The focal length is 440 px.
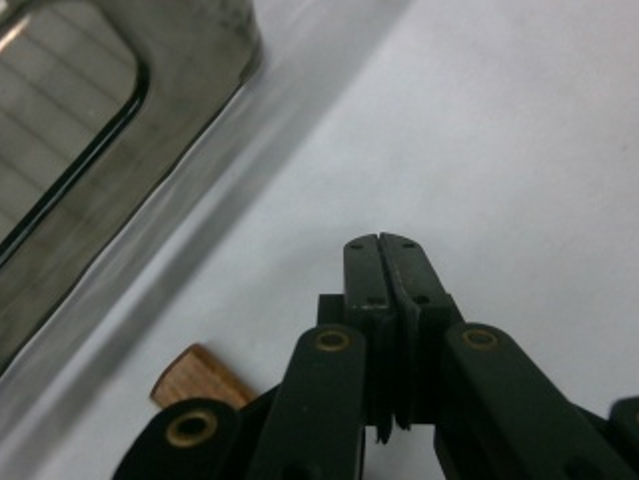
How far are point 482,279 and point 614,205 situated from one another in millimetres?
43

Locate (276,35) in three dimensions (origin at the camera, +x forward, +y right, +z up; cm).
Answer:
(12.7, -1.2, 6.0)

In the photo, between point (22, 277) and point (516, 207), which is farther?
point (516, 207)

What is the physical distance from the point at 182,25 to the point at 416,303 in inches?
2.76

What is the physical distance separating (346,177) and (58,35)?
3.66 inches

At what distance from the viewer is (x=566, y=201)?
0.12 m

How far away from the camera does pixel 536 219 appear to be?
0.12 m

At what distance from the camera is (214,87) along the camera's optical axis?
11.1cm

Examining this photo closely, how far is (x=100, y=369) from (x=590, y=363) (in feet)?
0.41

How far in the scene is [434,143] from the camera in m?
0.12

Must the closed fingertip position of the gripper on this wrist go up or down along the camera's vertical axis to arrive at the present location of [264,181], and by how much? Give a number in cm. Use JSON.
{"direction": "up", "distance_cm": 2.4}

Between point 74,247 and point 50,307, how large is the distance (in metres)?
0.02

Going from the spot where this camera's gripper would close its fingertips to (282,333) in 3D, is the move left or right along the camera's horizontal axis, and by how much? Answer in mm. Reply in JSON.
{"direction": "left", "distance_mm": 25}

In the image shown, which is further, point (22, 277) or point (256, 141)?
point (256, 141)

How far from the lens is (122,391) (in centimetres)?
11.2

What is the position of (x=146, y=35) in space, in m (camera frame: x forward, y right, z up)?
(0.080, -0.031, 0.037)

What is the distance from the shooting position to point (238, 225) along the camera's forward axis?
0.12 metres

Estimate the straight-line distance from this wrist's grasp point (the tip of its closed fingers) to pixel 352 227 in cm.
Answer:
1.4

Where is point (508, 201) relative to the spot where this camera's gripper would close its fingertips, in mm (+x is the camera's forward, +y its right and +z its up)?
(4, 36, 18)

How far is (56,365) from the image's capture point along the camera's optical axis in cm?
11.3

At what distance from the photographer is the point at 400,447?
10.5 centimetres

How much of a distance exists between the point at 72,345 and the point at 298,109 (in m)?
0.09

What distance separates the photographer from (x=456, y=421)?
0.07 m

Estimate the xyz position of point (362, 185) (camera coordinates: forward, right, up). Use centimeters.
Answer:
(11.9, 1.2, 1.5)
